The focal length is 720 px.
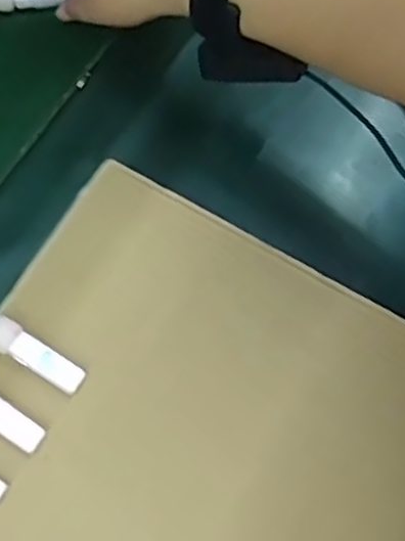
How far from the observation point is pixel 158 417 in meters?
0.434

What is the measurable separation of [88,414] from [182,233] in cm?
12.7

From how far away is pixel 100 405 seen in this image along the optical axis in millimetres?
428

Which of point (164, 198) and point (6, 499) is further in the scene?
point (164, 198)

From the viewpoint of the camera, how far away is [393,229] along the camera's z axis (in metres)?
0.519

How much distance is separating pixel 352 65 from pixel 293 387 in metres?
0.193

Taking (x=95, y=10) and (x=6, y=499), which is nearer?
(x=6, y=499)

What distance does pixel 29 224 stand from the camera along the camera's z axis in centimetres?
48.5

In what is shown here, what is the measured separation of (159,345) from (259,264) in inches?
3.23

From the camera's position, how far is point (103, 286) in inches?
17.71

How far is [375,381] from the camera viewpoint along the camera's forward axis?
453 millimetres

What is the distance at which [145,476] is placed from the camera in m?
0.423

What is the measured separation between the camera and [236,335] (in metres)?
0.455

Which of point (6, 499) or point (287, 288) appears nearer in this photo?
point (6, 499)

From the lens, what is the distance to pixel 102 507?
0.414 meters

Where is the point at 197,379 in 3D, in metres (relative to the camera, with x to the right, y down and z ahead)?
(-0.003, 0.066, 0.446)

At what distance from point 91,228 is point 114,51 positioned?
0.157 meters

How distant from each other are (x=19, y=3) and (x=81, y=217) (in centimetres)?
20.7

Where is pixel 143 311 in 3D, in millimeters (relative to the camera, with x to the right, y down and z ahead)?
(-37, 25, 450)

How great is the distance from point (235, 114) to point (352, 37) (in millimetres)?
185

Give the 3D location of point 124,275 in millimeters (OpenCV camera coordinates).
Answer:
(-49, 3, 454)
